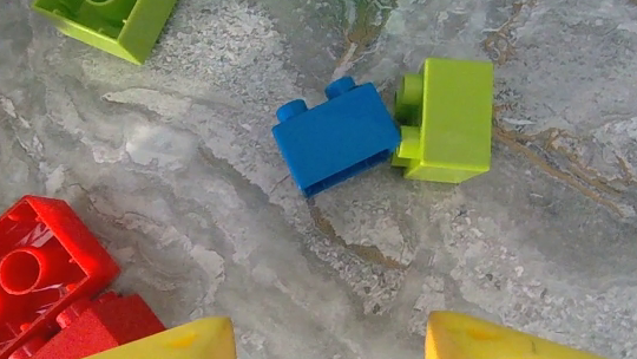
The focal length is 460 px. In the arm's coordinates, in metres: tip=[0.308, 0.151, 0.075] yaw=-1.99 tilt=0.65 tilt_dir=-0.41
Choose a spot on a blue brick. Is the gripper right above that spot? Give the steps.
Blue brick: pixel (336, 134)
Where the gripper would land: (332, 307)
Gap right in the picture ≈ 0.002 m
Gap up in the picture ≈ 0.050 m
Picture right, in the arm's axes = (cos(yaw), sin(yaw)) = (cos(-1.99), sin(-1.99)) = (-0.407, -0.913)
Picture up, in the arm's axes = (-sin(yaw), cos(yaw)) = (0.913, -0.407)
Move = gap right × picture right + gap up × picture up = 0.002 × (-0.407, -0.913) + 0.050 × (0.913, -0.407) = (0.045, -0.022) m
Target = tip + move = (0.308, 0.151) + (0.045, -0.022) = (0.353, 0.129) m
Length of the move = √(0.045² + (-0.022)²) = 0.050 m
Lined up (within 0.02 m)? 0.050 ≥ 0.02, so no
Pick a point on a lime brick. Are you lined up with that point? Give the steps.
Lime brick: pixel (447, 119)
Where the gripper would land: (332, 307)
Gap right in the picture ≈ 0.033 m
Gap up in the picture ≈ 0.053 m
Picture right, in the arm's axes = (cos(yaw), sin(yaw)) = (cos(-1.99), sin(-1.99)) = (-0.407, -0.913)
Picture up, in the arm's axes = (-sin(yaw), cos(yaw)) = (0.913, -0.407)
Move = gap right × picture right + gap up × picture up = 0.033 × (-0.407, -0.913) + 0.053 × (0.913, -0.407) = (0.035, -0.052) m
Target = tip + move = (0.308, 0.151) + (0.035, -0.052) = (0.343, 0.099) m
Length of the move = √(0.035² + (-0.052)²) = 0.063 m
Lined up (within 0.02 m)? 0.063 ≥ 0.02, so no
